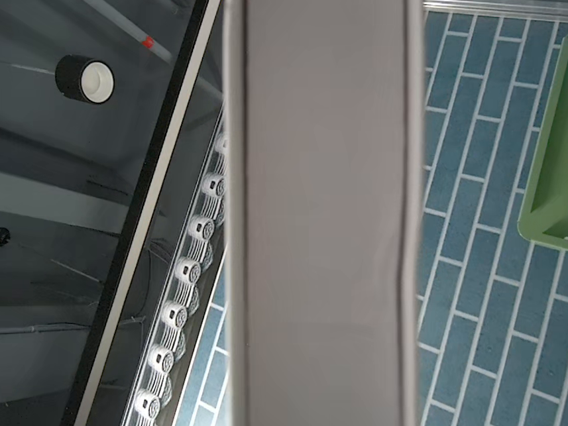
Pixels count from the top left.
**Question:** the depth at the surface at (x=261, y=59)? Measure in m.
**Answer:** 0.067 m.

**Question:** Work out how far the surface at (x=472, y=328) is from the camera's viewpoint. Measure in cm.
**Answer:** 63.2 cm.

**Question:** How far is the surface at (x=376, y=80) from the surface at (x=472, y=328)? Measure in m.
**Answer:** 0.648 m.

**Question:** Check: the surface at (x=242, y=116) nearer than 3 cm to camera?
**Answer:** Nope.

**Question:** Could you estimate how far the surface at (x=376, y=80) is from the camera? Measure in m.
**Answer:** 0.065 m.

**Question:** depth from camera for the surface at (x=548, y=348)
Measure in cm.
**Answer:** 58.9 cm.

